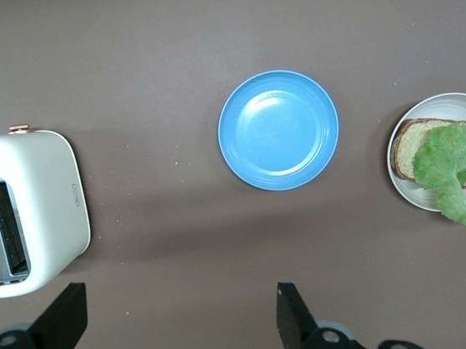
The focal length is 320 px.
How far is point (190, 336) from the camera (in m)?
0.613
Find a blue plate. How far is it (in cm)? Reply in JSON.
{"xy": [278, 129], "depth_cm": 54.8}
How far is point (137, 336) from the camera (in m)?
0.616
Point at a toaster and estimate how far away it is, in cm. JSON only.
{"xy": [22, 175], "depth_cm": 41.6}
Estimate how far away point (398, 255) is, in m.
0.579
